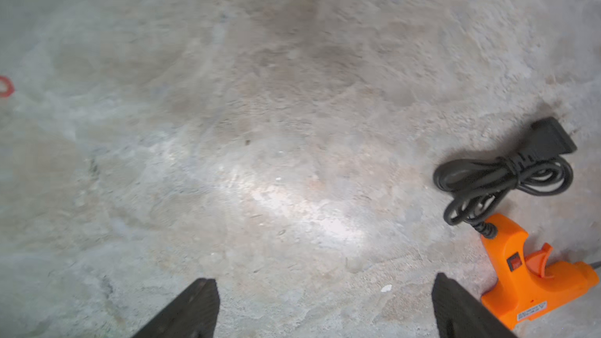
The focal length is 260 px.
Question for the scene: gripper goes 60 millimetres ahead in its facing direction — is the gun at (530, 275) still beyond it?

Yes

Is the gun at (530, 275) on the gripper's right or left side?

right

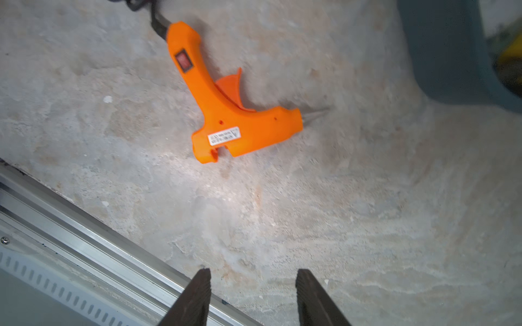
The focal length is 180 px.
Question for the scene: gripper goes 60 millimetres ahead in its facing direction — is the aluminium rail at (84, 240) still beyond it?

Yes

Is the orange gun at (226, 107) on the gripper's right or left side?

left

